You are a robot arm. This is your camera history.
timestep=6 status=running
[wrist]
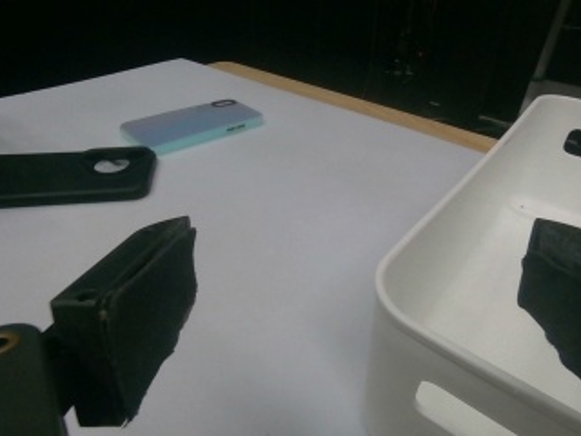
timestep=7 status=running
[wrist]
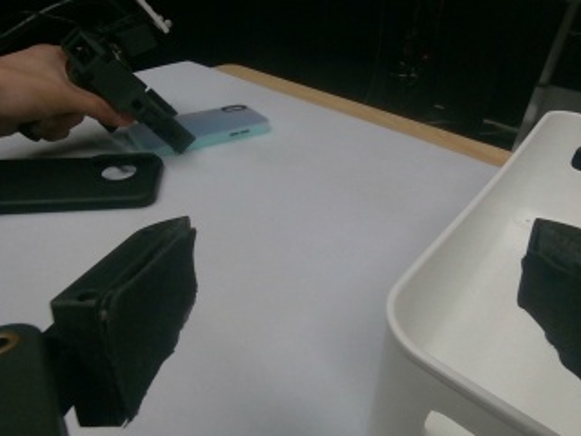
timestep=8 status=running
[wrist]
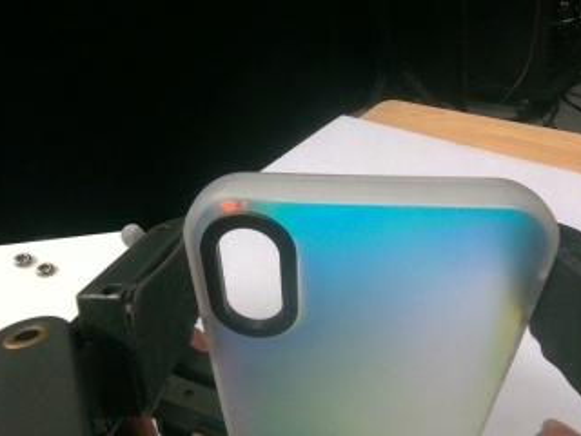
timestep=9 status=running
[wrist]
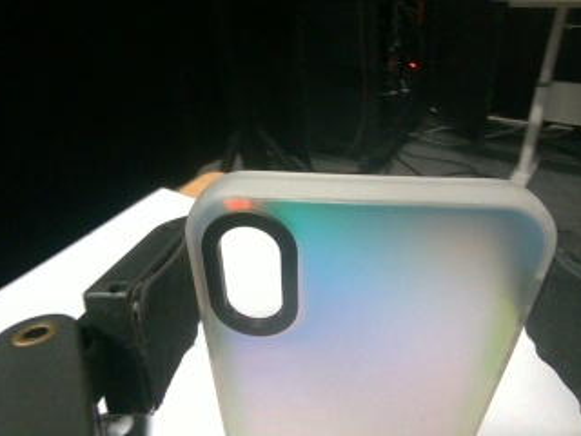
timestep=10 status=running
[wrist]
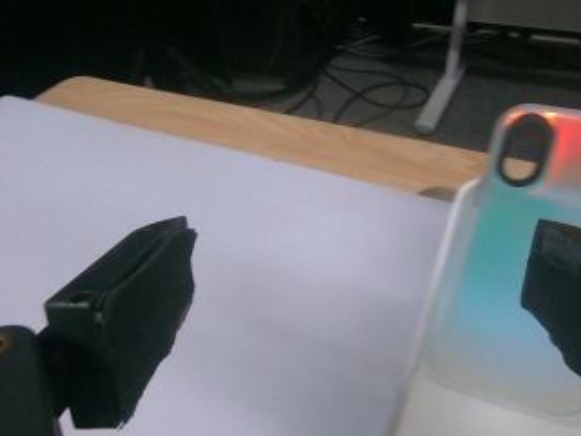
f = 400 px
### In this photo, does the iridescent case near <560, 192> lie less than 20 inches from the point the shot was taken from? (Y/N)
Y

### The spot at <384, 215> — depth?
approximately 12.0 inches

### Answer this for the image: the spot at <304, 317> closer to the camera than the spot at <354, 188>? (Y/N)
Y

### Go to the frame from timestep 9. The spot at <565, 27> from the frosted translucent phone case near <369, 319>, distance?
approximately 67.3 inches

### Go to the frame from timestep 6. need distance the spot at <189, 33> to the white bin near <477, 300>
approximately 55.8 inches

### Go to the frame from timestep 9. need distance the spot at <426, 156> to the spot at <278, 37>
approximately 33.8 inches

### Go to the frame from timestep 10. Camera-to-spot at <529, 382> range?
approximately 7.7 inches

